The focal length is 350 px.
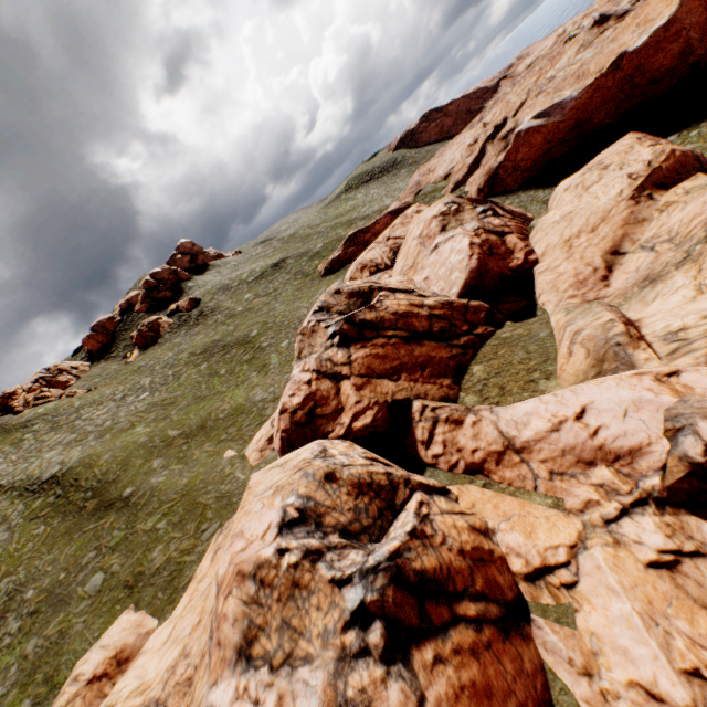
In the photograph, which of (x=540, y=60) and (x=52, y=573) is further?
(x=540, y=60)

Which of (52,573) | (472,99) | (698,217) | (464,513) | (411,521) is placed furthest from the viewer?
(472,99)

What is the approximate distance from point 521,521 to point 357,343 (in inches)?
516

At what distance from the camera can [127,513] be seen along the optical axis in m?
25.2

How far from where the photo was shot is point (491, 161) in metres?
42.4

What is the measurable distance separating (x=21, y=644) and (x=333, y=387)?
907 inches

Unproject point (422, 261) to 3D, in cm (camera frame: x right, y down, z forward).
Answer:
(632, -845, 3238)

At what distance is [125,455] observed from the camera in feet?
99.7

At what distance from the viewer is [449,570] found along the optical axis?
11641 millimetres

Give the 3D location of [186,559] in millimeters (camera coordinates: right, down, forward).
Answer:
(-9691, 11929, 20469)

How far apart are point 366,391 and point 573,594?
12.5 meters

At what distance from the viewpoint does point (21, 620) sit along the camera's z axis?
70.4ft

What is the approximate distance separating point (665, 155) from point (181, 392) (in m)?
46.7

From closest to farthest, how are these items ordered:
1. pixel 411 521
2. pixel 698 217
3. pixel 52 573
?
pixel 411 521, pixel 698 217, pixel 52 573

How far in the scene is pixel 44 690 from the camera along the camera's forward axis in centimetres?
1769

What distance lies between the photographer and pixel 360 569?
10812 mm

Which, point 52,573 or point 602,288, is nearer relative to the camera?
point 602,288

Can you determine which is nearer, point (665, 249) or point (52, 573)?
point (665, 249)

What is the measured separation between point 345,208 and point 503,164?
119ft

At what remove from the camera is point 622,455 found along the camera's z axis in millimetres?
13461

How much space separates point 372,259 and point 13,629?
39.2 metres

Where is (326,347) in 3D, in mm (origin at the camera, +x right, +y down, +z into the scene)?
(-1796, -403, 23453)

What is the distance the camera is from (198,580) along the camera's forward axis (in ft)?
57.8
